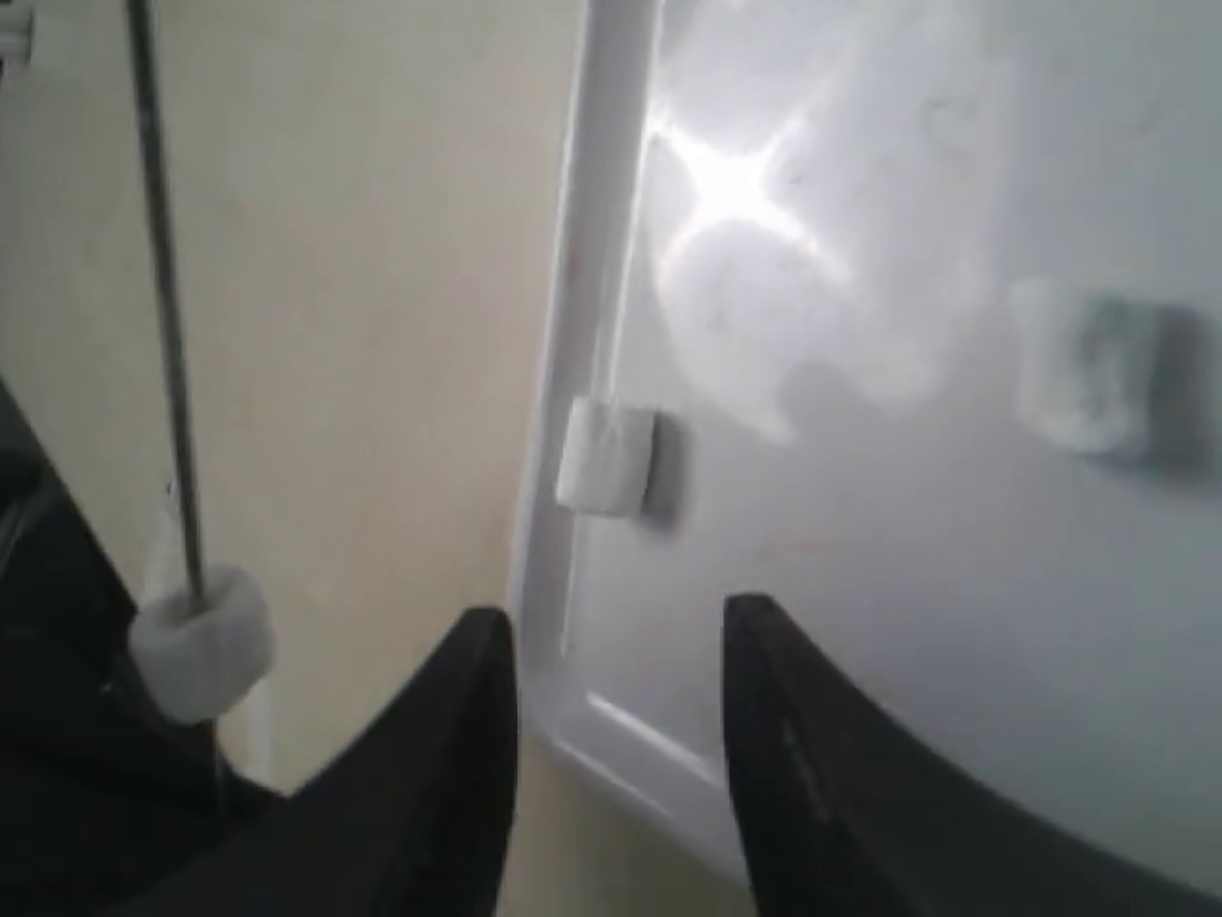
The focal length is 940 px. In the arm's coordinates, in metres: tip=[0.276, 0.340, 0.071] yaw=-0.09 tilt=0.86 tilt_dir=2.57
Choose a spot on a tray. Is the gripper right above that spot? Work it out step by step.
Tray: at (816, 186)
Spot straight below the gripper: (911, 607)
Gap right in the image: about -0.021 m
Gap up in the image: about 0.081 m
Image right, in the arm's axes = (cos(yaw), sin(yaw)) = (cos(-0.09), sin(-0.09)) = (0.996, -0.090)
Image up, in the arm's axes = (-sin(yaw), cos(yaw)) = (0.090, 0.996)
Move = gap right * image right + gap up * image up = -0.021 * (0.996, -0.090) + 0.081 * (0.090, 0.996) = (-0.014, 0.083) m
Target = tip + move = (0.276, 0.340) + (-0.014, 0.083) = (0.262, 0.423) m
Length of the move = sqrt((-0.014)^2 + 0.083^2) = 0.084 m
Lined up (within 0.02 m)? 0.084 >= 0.02, so no
